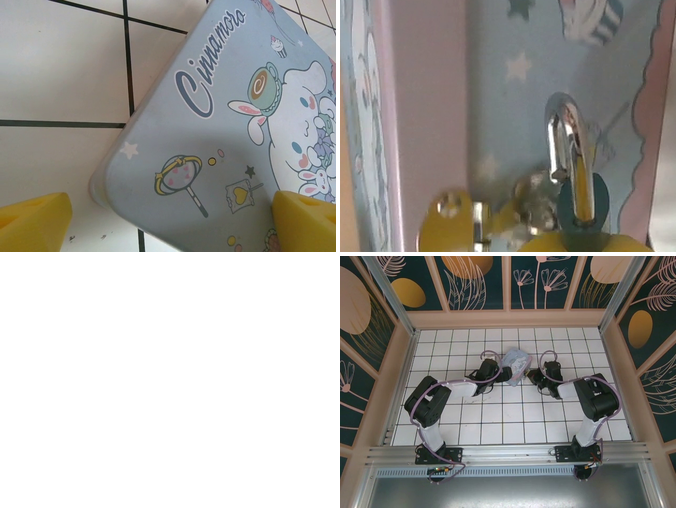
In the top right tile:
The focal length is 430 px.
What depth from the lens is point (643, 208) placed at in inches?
5.02

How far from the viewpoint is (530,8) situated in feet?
0.303

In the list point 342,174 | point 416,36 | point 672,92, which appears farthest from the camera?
point 342,174

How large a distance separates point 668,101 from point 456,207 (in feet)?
0.212

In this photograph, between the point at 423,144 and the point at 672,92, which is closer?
the point at 423,144

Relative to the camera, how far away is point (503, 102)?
0.096 m

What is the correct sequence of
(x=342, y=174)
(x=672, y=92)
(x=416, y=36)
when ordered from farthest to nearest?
(x=342, y=174), (x=672, y=92), (x=416, y=36)

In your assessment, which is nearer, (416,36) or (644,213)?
(416,36)

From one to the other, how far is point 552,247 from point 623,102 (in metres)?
0.045

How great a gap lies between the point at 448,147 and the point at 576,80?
34 mm

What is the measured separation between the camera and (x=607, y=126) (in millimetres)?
111

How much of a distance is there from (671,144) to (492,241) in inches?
2.21

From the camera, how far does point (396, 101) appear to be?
0.288ft

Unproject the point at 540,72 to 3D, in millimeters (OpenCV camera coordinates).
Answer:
(8, -12, 98)

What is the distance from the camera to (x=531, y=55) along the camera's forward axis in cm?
9.6

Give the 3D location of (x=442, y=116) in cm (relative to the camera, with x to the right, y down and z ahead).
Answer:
(-1.3, -0.2, 9.2)

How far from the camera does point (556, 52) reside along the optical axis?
98mm

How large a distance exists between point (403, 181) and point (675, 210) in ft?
0.249

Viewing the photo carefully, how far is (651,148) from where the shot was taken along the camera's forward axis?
12.1 centimetres

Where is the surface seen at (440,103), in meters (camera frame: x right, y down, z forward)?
(-0.014, -0.005, 0.091)

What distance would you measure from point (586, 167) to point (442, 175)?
31 millimetres

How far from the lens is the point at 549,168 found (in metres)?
0.104

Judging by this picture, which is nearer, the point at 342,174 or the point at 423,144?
the point at 423,144
